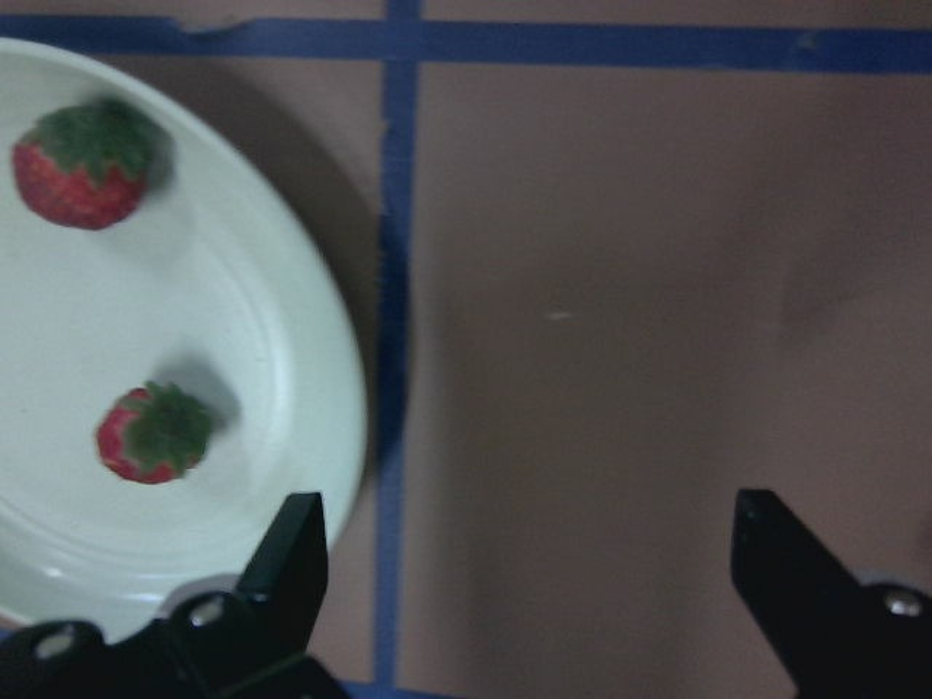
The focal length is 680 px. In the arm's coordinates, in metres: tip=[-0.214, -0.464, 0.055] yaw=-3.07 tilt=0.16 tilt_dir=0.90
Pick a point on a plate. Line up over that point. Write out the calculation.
Plate: at (262, 335)
Going straight down, the gripper lands at: (537, 415)
Error right in the image ≈ -0.081 m
Error up in the image ≈ 0.028 m
Image right, in the arm's axes = (cos(yaw), sin(yaw)) = (cos(-3.07), sin(-3.07)) = (-0.997, -0.072)
Image up, in the arm's axes = (-sin(yaw), cos(yaw)) = (0.072, -0.997)
Move = error right · image right + error up · image up = -0.081 · (-0.997, -0.072) + 0.028 · (0.072, -0.997) = (0.083, -0.022) m
Goal = tip + move = (-0.214, -0.464) + (0.083, -0.022) = (-0.131, -0.486) m
Length of the move = √(0.083² + (-0.022)²) = 0.086 m
Lined up already (within 0.02 m)? 0.086 ≥ 0.02, so no
